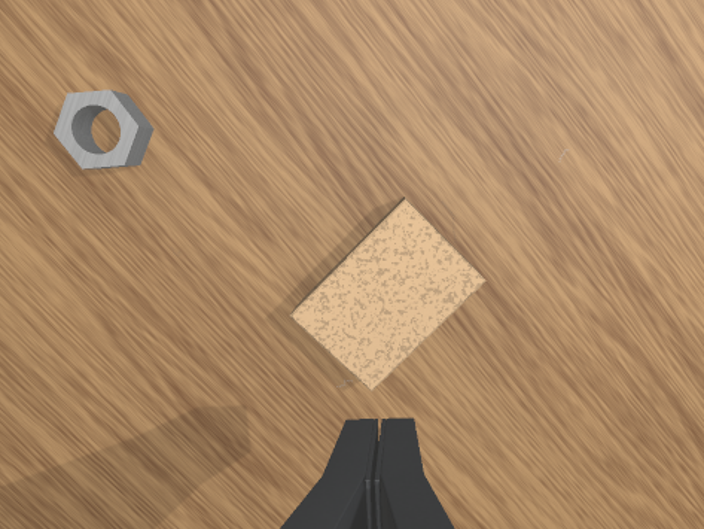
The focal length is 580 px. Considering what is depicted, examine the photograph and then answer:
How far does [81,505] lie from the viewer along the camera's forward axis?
25.5 centimetres

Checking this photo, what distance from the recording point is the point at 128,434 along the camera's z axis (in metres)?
0.25

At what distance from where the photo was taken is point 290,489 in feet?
0.81

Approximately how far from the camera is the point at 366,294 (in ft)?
0.69

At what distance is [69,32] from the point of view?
224mm

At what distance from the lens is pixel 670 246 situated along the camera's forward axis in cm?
21.9

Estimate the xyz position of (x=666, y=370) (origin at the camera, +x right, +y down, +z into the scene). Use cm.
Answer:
(13.2, 4.5, 22.8)

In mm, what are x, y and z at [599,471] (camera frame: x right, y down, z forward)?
(107, 90, 237)

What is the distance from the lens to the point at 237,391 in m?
0.24

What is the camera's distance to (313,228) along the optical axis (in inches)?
9.01
